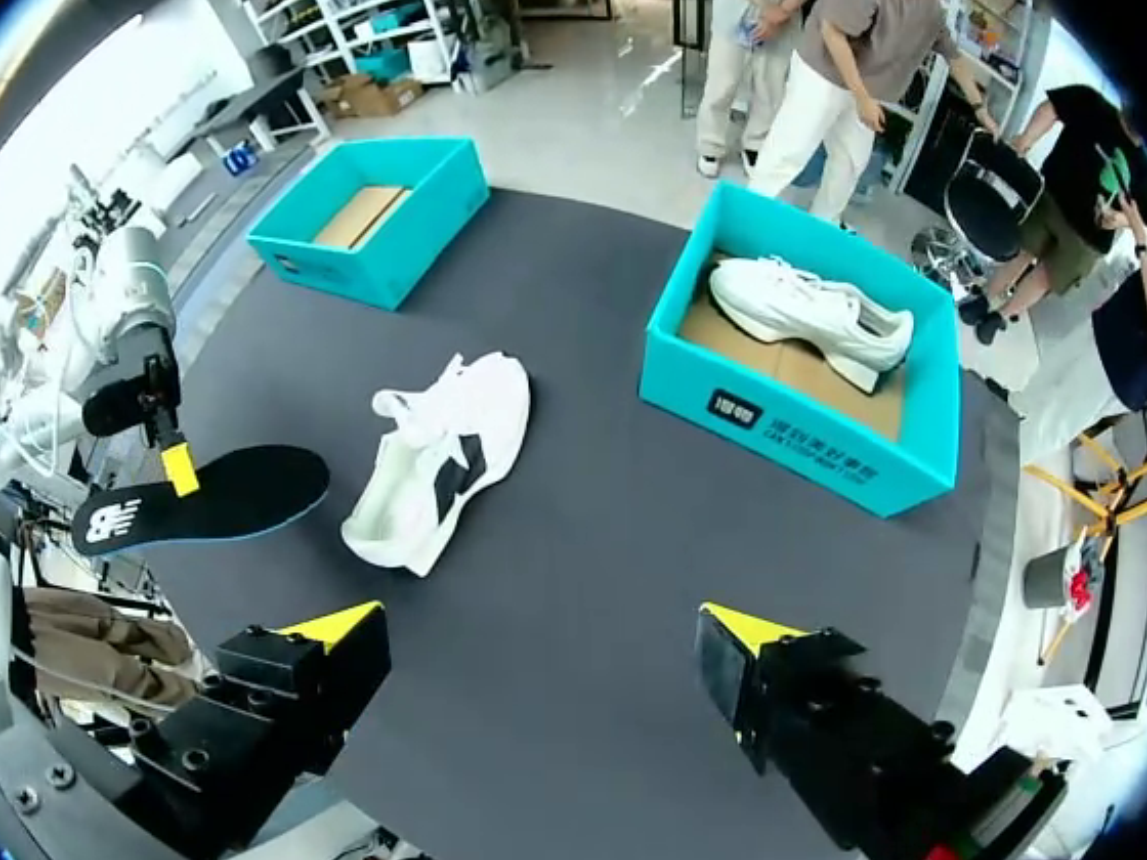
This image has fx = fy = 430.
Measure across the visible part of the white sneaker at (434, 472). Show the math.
Actual size ≈ 24.5 cm
Endpoints: (411, 569), (462, 362)
Size in the image = √((462 − 411)² + (569 − 362)²) = 213 px
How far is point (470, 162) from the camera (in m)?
0.60
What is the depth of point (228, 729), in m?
0.04
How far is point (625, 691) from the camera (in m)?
0.41
